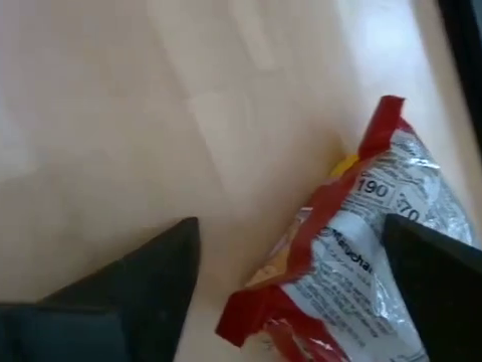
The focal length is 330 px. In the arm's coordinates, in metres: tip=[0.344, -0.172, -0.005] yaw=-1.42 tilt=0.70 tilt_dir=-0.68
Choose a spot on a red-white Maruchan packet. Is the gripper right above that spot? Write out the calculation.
Red-white Maruchan packet: at (350, 250)
Where the gripper would land: (290, 236)
Offset right in the picture ~ 0.007 m
Offset up in the picture ~ -0.003 m
Picture right, in the arm's axes = (cos(yaw), sin(yaw)) = (cos(-1.42), sin(-1.42)) = (0.150, -0.989)
Picture up, in the arm's axes = (-sin(yaw), cos(yaw)) = (0.989, 0.150)
Move = offset right * picture right + offset up * picture up = 0.007 * (0.150, -0.989) + (-0.003) * (0.989, 0.150) = (-0.002, -0.007) m
Target = tip + move = (0.344, -0.172) + (-0.002, -0.007) = (0.342, -0.179) m
Length of the move = sqrt((-0.002)**2 + (-0.007)**2) = 0.007 m
Lined up (within 0.02 m)? 0.007 < 0.02, so yes
